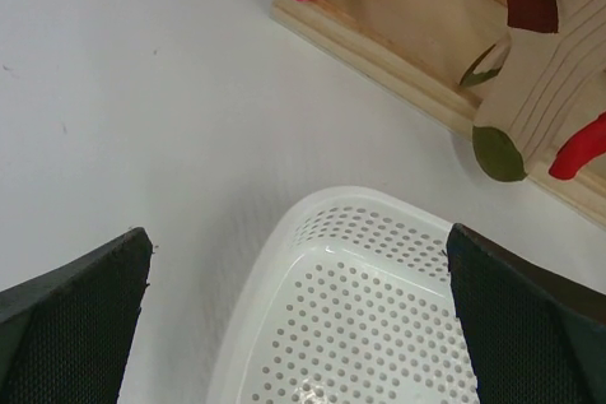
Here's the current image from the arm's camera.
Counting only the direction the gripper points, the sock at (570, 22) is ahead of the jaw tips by 0.23 m.
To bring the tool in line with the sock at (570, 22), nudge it right.
